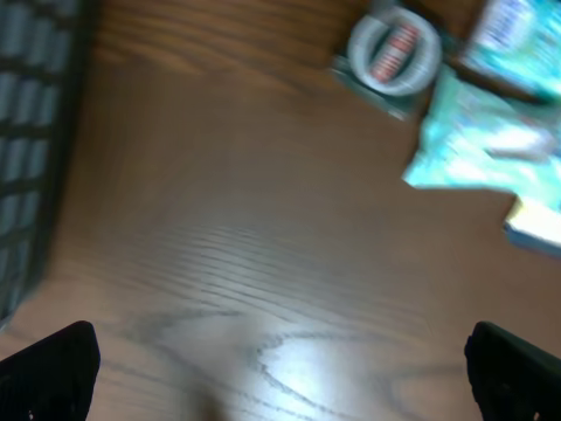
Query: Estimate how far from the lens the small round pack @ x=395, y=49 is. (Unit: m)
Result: 0.257m
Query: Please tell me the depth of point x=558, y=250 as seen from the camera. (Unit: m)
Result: 0.278m
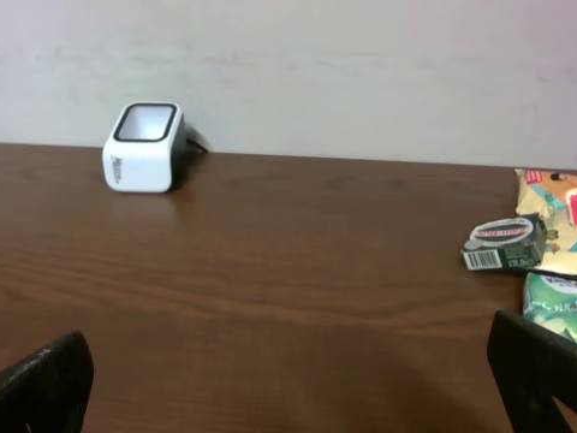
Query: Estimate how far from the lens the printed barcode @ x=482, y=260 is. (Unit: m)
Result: 0.367m
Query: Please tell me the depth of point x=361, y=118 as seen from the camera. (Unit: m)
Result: 0.562m
